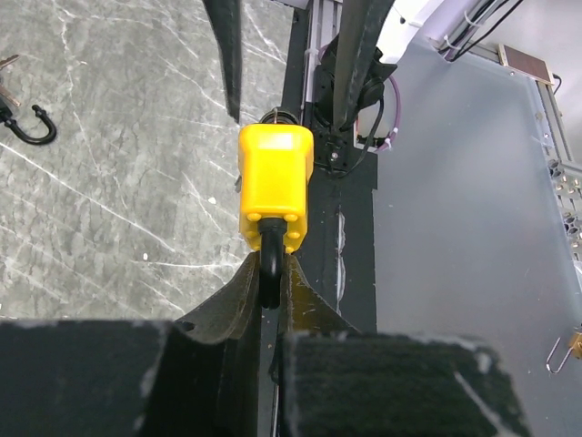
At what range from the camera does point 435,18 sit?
691mm

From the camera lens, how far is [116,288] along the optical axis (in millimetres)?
383

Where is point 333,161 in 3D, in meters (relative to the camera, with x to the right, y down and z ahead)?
(0.064, -0.087, 0.524)

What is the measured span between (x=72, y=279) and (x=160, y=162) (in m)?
0.172

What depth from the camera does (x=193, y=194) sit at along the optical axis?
452 mm

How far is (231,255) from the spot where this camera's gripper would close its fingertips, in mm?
294

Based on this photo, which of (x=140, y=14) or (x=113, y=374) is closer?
(x=113, y=374)

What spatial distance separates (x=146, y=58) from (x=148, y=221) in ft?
0.842

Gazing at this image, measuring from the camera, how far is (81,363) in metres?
0.033

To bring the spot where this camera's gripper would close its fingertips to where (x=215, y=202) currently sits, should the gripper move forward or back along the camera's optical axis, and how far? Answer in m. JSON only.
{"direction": "forward", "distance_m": 0.307}

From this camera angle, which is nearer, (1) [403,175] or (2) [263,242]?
(2) [263,242]

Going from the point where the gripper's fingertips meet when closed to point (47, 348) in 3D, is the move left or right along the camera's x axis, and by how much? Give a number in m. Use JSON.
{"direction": "left", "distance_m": 0.017}

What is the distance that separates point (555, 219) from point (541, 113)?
268 mm

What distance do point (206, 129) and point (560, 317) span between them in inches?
23.82

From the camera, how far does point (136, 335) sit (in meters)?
0.035

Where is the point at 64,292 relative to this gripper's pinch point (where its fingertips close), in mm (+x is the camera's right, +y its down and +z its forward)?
(-229, 57, 217)

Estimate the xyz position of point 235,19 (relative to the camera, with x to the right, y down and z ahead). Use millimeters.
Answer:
(-19, -71, 124)

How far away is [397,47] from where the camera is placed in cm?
41.8

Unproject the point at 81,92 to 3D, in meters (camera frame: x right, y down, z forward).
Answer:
(-0.273, -0.168, 0.461)

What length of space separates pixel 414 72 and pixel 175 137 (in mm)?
472

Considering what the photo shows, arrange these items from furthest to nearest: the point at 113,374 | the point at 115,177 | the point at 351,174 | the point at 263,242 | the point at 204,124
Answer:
the point at 351,174
the point at 204,124
the point at 115,177
the point at 263,242
the point at 113,374

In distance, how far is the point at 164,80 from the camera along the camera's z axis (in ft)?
1.662

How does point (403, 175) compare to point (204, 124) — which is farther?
point (403, 175)

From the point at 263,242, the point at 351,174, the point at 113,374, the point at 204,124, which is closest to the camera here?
the point at 113,374

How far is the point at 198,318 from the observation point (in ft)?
0.271

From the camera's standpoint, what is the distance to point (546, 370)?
0.499 m

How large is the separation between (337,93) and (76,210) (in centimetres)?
36.5
